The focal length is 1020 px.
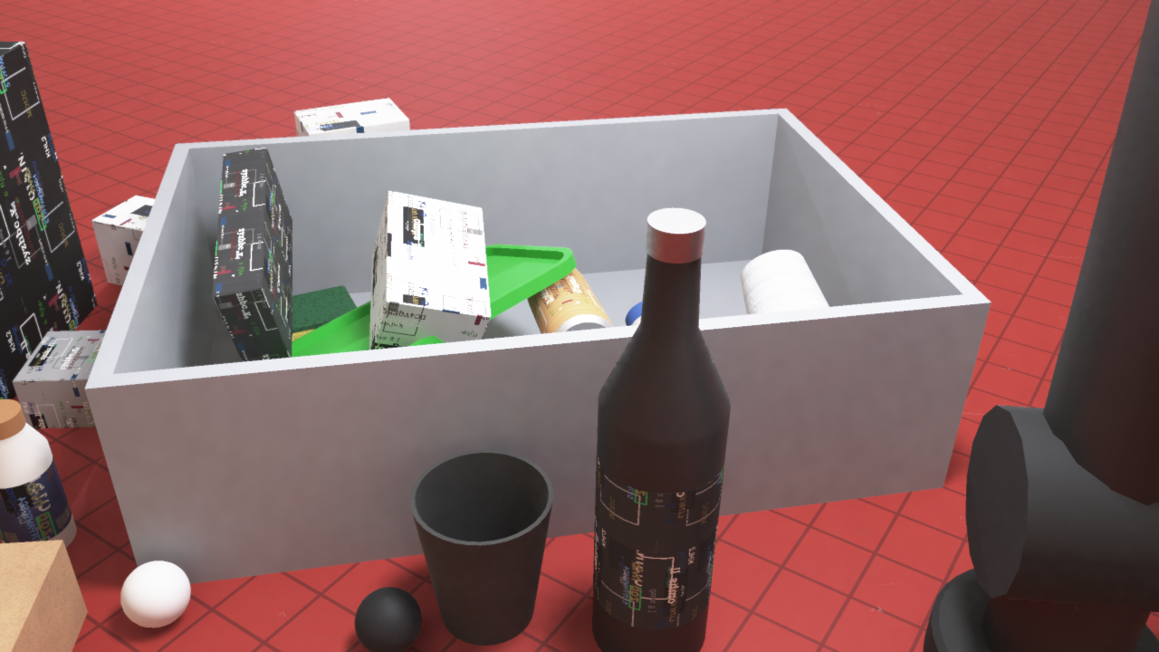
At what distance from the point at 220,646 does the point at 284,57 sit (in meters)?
1.283

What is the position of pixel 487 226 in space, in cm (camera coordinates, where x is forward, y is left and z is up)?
(104.2, 9.4, 10.1)

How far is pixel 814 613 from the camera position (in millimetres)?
696

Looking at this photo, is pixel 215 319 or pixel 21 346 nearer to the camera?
pixel 21 346

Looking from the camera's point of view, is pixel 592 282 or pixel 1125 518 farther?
pixel 592 282

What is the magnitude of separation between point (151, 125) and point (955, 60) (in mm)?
1308

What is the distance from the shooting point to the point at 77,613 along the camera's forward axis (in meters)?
0.671

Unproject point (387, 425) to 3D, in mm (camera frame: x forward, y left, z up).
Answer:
(674, 127, -65)

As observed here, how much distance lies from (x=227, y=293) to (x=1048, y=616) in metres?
0.593

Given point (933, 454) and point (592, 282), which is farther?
point (592, 282)

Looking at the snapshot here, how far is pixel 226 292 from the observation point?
76.8 cm

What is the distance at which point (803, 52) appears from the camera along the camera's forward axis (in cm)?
179.4

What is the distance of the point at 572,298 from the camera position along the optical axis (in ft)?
2.617

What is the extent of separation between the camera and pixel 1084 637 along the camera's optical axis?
574 millimetres

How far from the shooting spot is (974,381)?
3.066 feet

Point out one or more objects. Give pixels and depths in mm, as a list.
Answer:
- bottle (660,459): 560 mm
- box (254,257): 792 mm

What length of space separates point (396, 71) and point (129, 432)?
1.141 m

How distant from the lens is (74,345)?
2.879 feet
